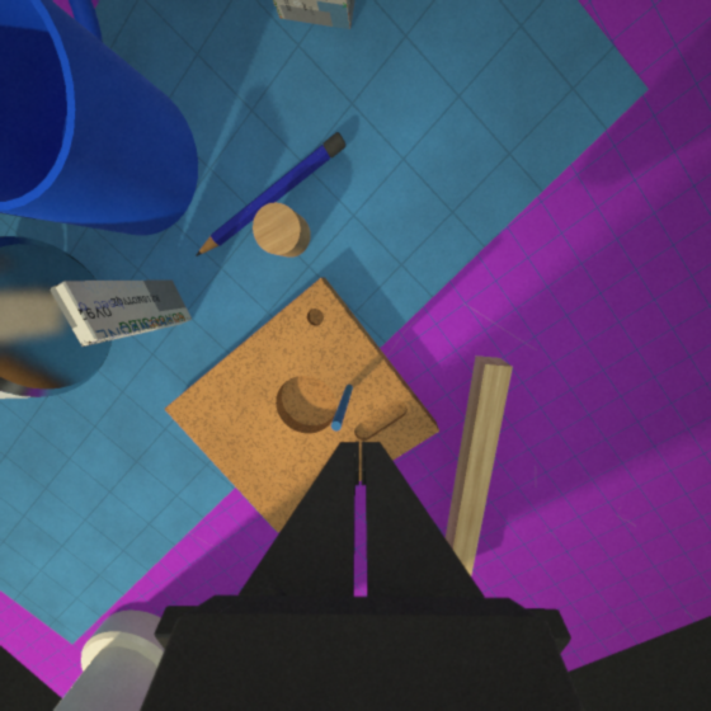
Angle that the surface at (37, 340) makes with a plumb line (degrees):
0 deg
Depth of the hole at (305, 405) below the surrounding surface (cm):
1.2 cm
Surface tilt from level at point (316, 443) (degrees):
0 deg
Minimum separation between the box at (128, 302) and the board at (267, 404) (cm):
3.4 cm
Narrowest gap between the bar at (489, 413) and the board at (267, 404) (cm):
1.8 cm
